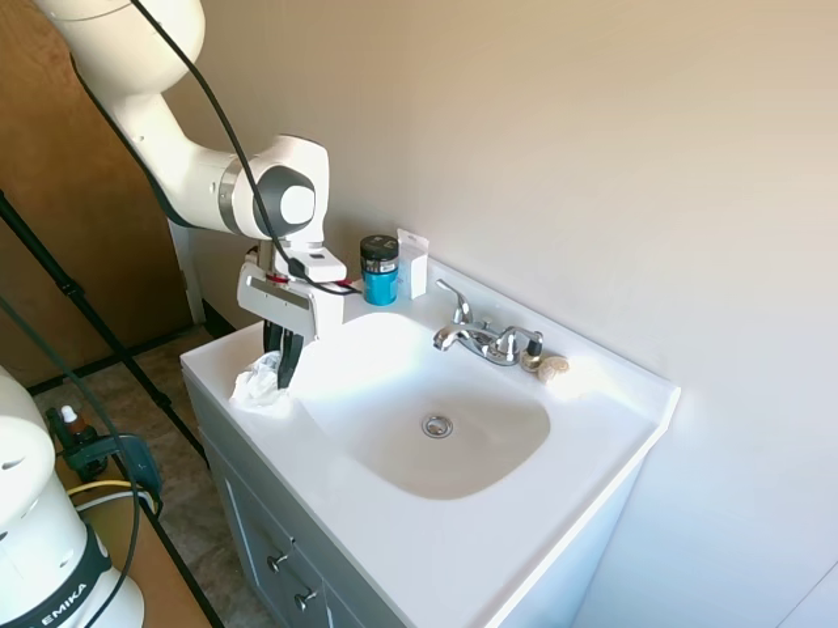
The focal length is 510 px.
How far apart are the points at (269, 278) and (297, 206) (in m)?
0.136
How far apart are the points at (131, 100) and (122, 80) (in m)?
0.046
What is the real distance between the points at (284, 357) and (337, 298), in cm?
12.9
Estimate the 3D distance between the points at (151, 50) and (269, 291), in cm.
37.7
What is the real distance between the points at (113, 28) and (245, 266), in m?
0.413
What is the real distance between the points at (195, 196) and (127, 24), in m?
0.232
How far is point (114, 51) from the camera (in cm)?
38.4
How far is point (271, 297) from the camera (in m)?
0.723
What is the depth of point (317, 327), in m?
0.660
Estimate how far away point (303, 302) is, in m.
0.682
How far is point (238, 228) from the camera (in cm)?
59.0
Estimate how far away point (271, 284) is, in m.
0.724
